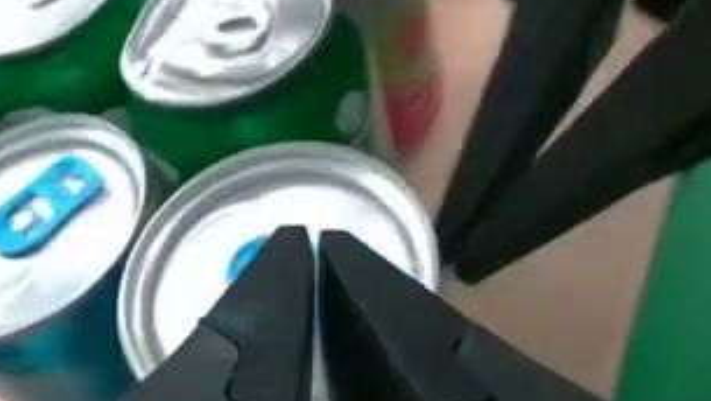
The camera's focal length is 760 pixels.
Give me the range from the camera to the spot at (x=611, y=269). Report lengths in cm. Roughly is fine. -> 26 cm
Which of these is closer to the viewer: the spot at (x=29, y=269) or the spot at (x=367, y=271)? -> the spot at (x=367, y=271)
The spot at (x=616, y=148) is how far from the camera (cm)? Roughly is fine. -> 13 cm
